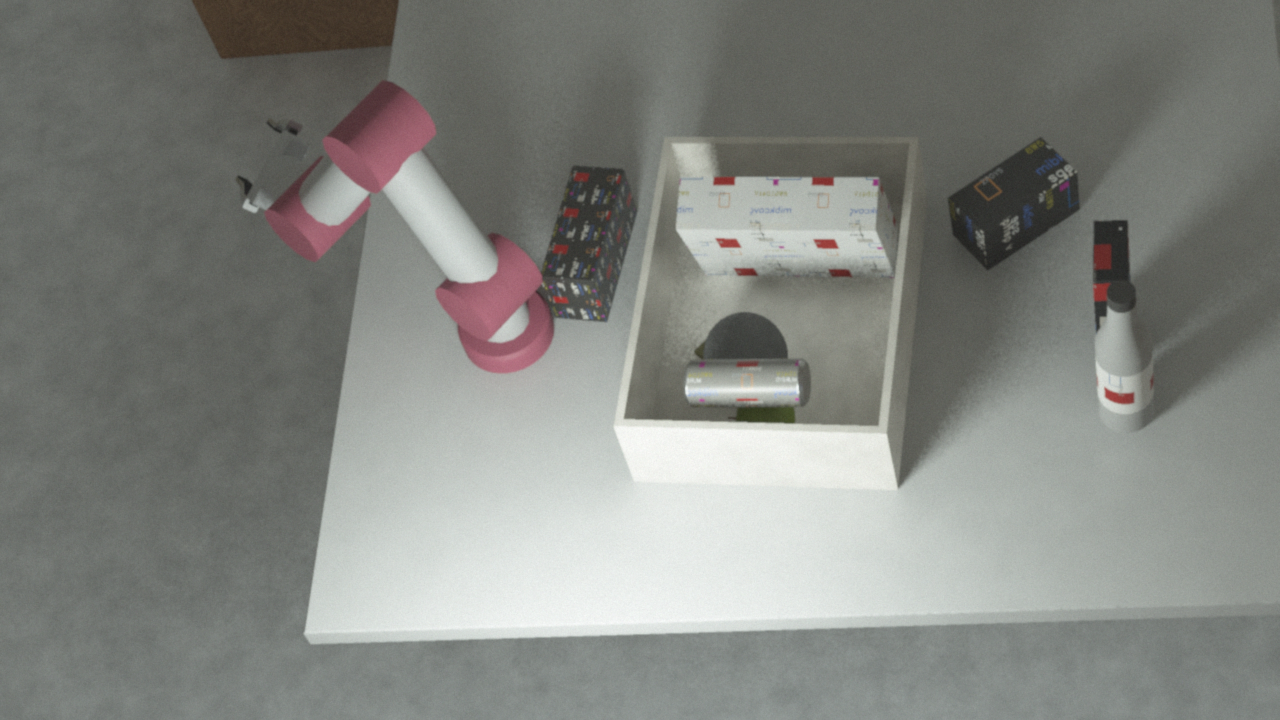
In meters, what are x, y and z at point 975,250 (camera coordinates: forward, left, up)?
(2.848, -0.389, 0.127)

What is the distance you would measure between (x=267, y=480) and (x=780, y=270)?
1.41 meters

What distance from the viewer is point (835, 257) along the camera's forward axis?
281.0 cm

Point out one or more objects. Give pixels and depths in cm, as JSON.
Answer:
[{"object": "bottle", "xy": [1124, 363], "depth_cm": 258.6}, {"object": "can", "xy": [747, 383], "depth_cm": 268.3}]

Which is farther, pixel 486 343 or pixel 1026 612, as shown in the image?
pixel 486 343

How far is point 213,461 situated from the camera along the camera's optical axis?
13.317ft

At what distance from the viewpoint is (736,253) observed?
282.6cm

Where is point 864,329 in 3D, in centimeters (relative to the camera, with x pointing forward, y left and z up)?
(283.6, -25.9, 3.5)

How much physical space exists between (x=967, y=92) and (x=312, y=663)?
145.8cm

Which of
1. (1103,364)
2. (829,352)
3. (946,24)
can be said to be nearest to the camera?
(1103,364)

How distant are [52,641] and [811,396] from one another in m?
1.65

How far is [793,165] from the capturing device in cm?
289.2

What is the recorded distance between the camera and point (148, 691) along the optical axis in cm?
384.1

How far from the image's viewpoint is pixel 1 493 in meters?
4.11

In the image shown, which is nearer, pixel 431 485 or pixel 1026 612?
pixel 1026 612

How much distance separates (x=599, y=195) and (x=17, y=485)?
1.61 m

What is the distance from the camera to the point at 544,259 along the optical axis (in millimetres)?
2983

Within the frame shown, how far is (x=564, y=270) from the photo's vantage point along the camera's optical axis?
2.86m
